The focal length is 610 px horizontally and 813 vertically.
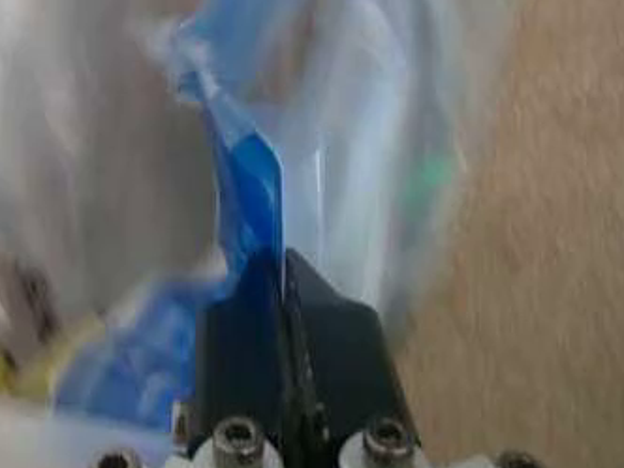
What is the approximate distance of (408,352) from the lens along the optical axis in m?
0.453

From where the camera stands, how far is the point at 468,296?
1.531 ft

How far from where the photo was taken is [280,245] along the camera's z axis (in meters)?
0.145

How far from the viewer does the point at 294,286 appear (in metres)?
0.130
